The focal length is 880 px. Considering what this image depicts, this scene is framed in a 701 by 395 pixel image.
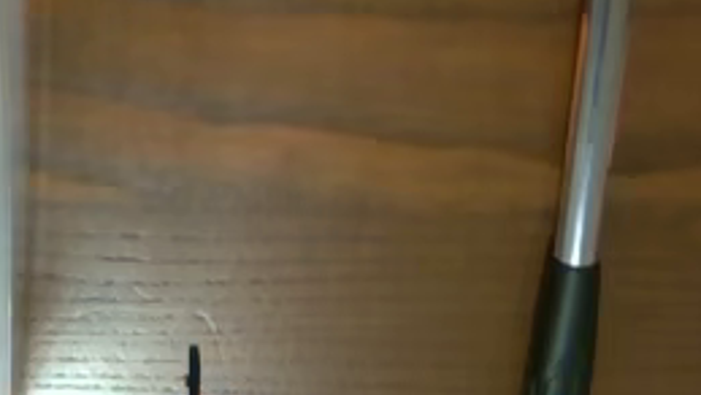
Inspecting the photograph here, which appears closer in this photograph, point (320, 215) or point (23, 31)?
point (23, 31)

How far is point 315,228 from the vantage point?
0.707ft

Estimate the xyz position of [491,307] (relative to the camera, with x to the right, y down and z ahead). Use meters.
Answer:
(0.034, 0.027, 0.230)

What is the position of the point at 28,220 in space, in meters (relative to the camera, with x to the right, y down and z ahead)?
(-0.077, 0.006, 0.201)

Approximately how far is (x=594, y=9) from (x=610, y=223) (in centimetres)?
5.4

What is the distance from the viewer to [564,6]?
21.3 cm

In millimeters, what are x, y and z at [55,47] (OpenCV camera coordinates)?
(-67, -34, 191)

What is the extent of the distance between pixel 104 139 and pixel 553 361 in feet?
0.396

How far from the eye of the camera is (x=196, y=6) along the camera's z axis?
7.68 inches

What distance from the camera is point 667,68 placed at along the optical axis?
0.727 ft

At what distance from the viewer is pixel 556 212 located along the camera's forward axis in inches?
8.90

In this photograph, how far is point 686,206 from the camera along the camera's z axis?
0.233 m

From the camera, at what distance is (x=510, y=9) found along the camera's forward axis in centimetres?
21.0

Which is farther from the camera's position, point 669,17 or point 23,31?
point 669,17

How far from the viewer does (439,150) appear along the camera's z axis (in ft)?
0.709

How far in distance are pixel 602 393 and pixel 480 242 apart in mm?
54

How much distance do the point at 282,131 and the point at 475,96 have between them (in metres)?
0.046

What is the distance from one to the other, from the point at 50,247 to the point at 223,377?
0.055 metres

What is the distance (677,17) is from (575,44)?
0.025 m

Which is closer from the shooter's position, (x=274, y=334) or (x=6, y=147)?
(x=6, y=147)

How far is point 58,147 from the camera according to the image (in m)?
0.197
